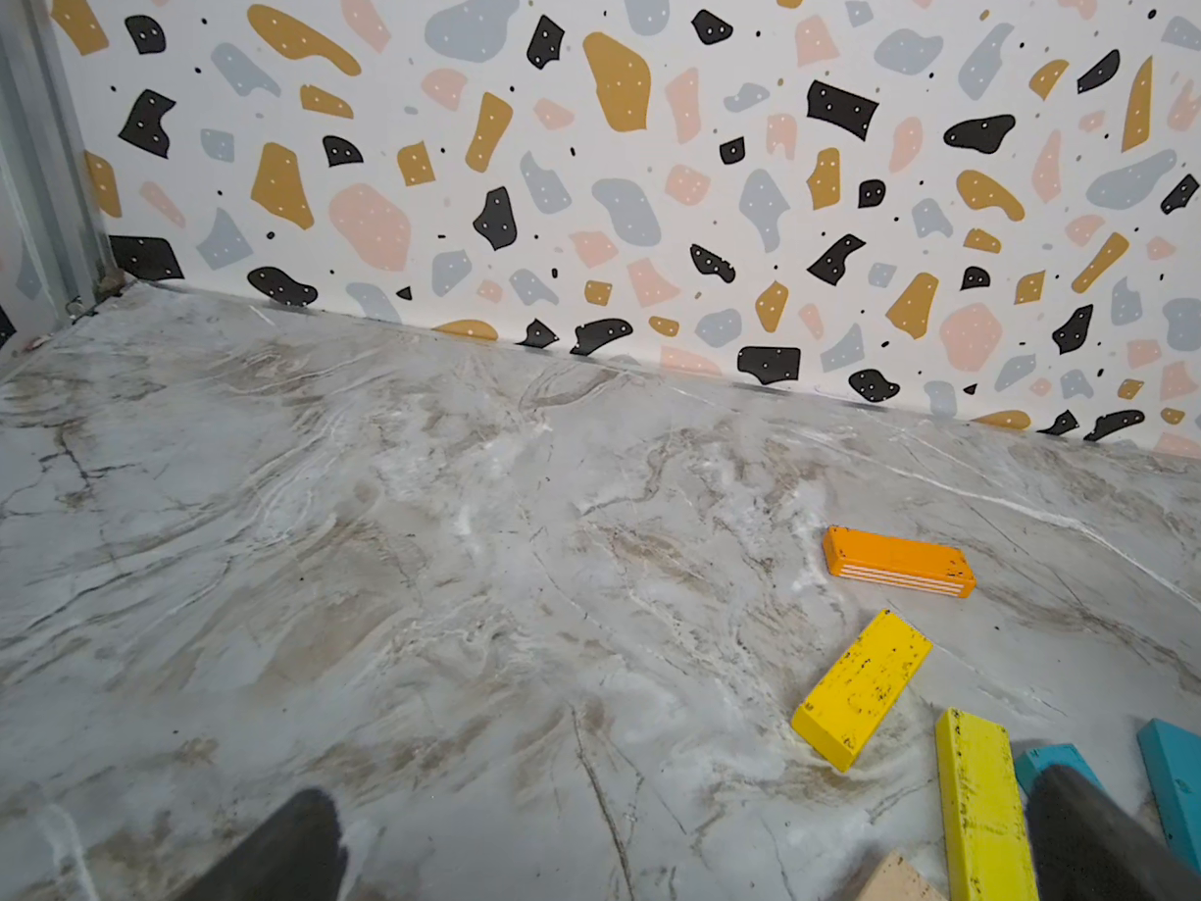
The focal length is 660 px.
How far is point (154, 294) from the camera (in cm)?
46.2
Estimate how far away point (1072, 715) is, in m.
0.342
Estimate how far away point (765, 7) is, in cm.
43.2
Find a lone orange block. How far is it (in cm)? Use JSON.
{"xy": [899, 560], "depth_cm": 39.0}
